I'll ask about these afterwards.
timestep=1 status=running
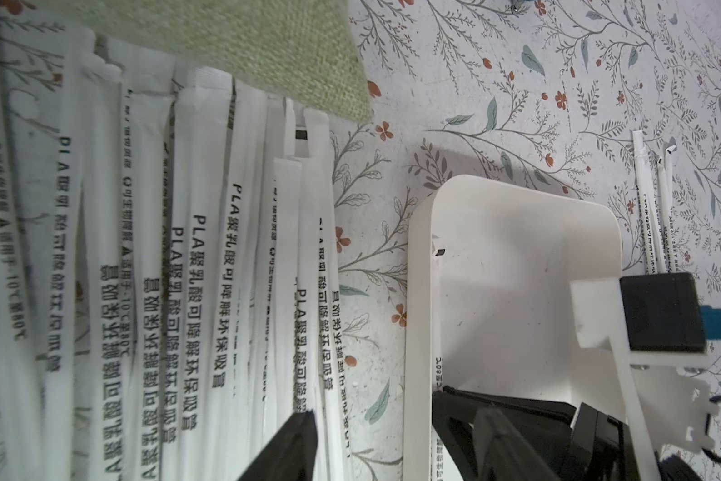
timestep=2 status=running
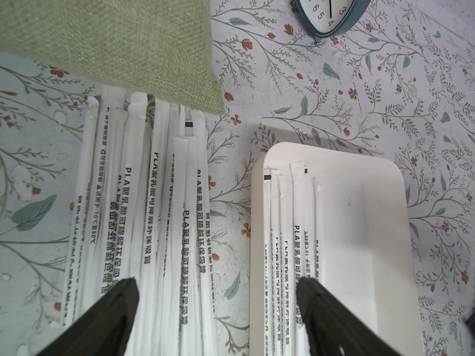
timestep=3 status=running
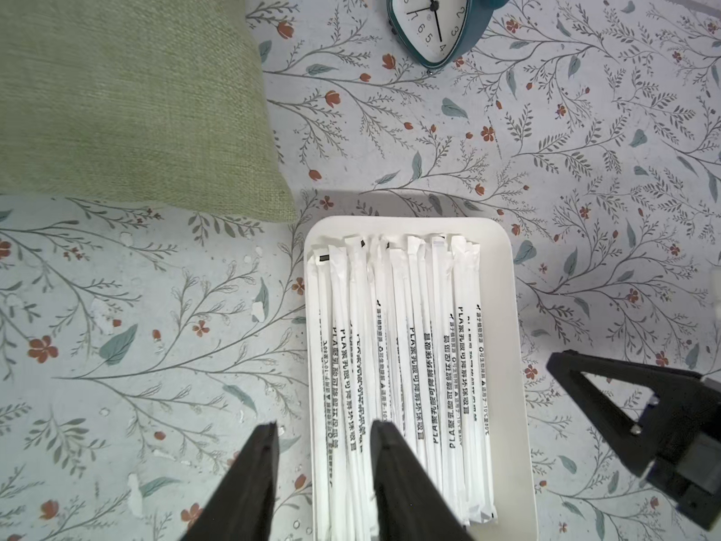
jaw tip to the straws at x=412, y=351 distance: 0.180 metres
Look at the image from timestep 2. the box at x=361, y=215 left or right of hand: right
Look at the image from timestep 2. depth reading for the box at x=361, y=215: 0.248 metres
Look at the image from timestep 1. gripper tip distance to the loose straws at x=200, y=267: 0.116 metres
